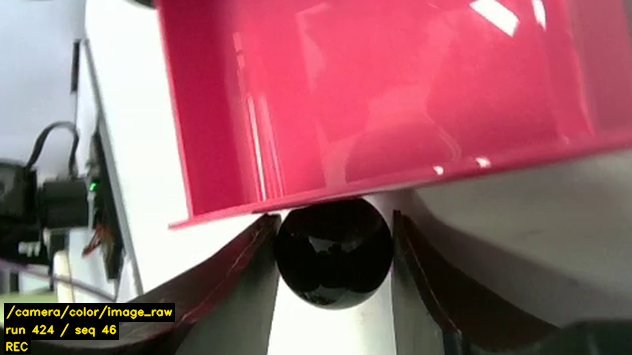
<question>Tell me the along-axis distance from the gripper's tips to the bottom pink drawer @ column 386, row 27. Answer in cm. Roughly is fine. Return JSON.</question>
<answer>{"estimate_cm": 4}</answer>
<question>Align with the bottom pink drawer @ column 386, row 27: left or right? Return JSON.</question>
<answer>{"estimate": "right"}</answer>
